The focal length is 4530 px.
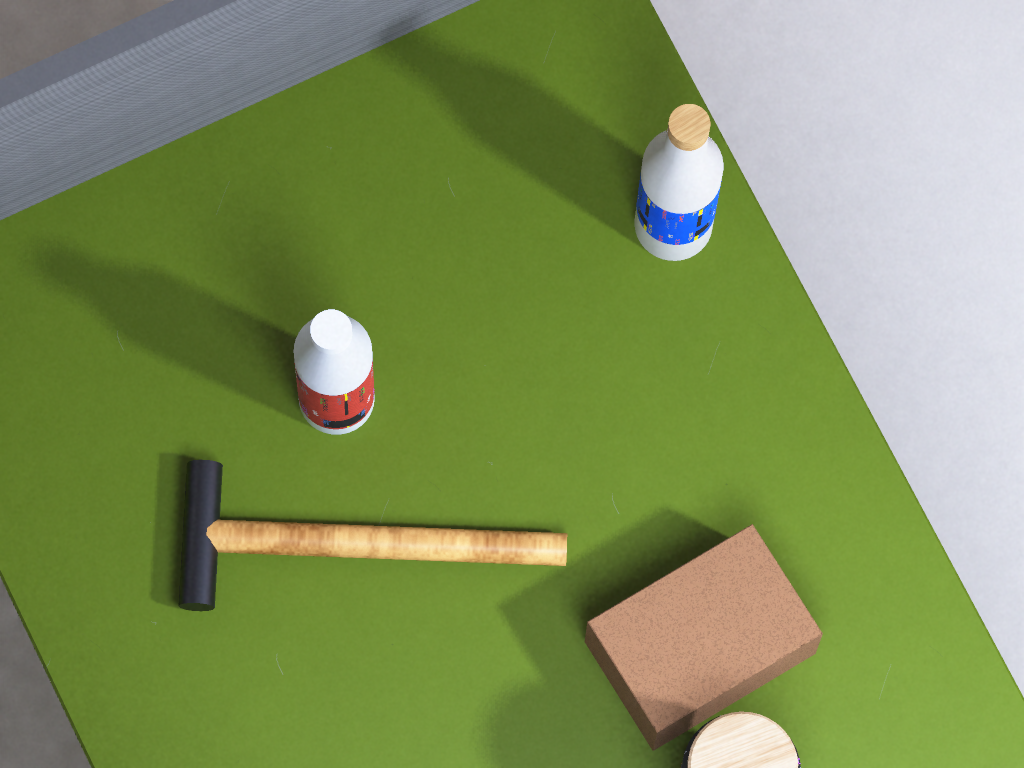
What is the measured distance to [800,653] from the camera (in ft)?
10.952

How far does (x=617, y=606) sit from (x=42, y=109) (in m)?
0.554

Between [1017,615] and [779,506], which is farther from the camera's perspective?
[1017,615]

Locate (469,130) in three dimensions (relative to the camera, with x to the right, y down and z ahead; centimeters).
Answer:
(-3.3, -19.5, 349.0)

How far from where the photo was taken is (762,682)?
3.359 meters

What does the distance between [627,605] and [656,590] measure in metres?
0.024

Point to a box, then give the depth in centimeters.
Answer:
(702, 637), 331.2 centimeters

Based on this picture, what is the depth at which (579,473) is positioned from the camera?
3.416 metres

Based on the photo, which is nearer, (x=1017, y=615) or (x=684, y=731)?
(x=684, y=731)

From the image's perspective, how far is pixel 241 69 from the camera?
11.190 feet

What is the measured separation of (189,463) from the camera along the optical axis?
3.392 metres

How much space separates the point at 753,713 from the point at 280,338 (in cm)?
49.4

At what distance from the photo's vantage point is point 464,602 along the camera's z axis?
3387 millimetres

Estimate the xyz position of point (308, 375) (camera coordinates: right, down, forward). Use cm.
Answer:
(-14.8, -0.6, 329.8)

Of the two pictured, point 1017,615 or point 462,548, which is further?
point 1017,615

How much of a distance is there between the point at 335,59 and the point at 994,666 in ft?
2.249

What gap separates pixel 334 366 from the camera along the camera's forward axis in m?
3.282

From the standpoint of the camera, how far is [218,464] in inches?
133.54

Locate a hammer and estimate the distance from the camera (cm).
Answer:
(331, 540), 337.3 cm
